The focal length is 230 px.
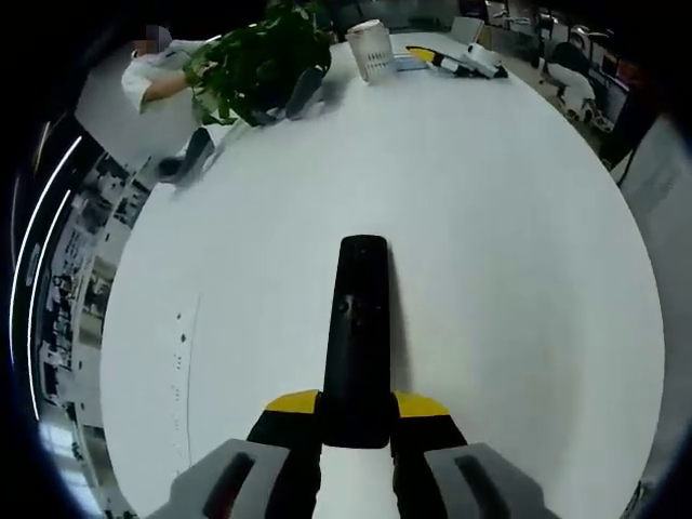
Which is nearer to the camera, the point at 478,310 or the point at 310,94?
the point at 478,310

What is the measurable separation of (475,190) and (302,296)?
0.624 ft

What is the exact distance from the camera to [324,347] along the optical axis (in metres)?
0.17

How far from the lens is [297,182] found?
0.25 meters

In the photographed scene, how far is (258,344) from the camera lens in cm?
18.6

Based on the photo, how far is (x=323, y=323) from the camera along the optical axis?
17.8 centimetres

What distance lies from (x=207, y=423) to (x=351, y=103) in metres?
0.51

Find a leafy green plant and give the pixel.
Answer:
(265, 60)

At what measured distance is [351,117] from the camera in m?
0.29

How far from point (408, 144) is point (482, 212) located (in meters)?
0.13

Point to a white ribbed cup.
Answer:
(371, 49)

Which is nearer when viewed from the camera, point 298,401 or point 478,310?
point 298,401

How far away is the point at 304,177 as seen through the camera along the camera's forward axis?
25.4 cm

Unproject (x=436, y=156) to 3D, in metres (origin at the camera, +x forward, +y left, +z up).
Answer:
(0.218, -0.086, 0.134)

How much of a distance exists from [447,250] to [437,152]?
0.13 metres

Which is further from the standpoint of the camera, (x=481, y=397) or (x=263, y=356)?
(x=263, y=356)

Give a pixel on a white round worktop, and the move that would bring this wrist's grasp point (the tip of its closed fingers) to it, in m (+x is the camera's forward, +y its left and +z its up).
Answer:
(487, 270), offset (0.036, -0.104, 0.055)

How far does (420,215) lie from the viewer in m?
0.19

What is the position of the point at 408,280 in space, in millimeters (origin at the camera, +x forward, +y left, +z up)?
(175, -38, -3)

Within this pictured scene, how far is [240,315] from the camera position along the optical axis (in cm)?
20.3

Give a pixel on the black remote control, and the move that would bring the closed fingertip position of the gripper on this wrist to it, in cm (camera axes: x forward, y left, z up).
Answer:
(360, 324), offset (0.3, -0.4, 2.3)
